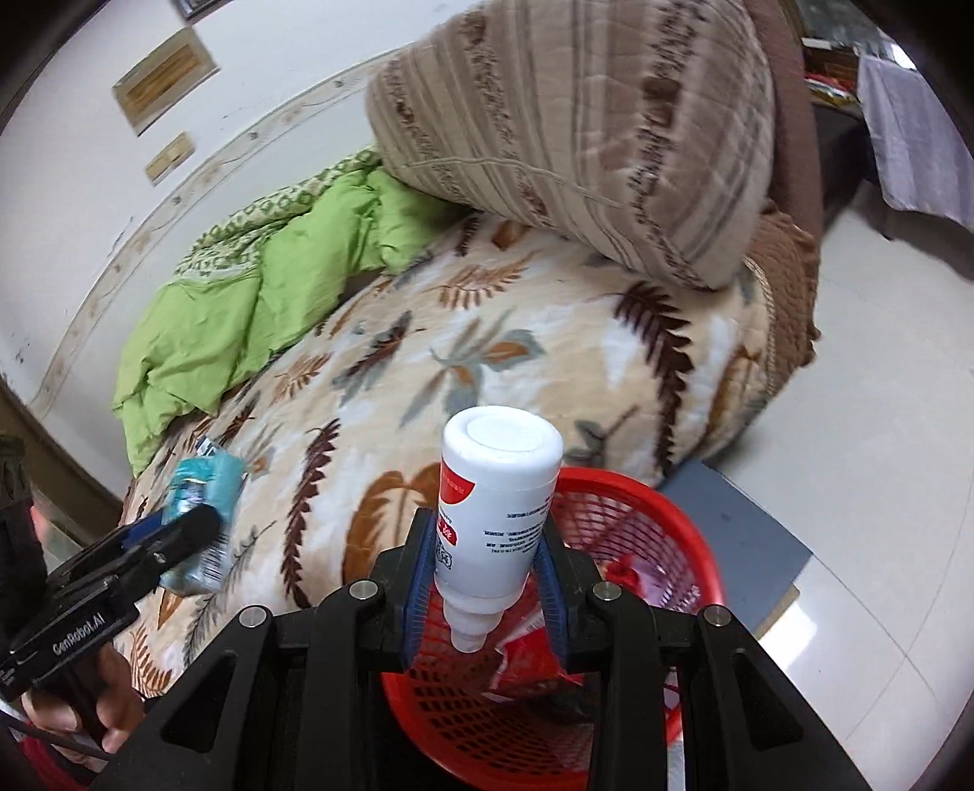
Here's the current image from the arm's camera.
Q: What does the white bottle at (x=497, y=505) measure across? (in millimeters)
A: 28mm.
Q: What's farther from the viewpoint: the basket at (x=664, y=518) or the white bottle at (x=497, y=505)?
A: The basket.
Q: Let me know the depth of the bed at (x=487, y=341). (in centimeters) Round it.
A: 39cm.
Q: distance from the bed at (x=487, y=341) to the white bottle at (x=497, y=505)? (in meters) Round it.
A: 0.33m.
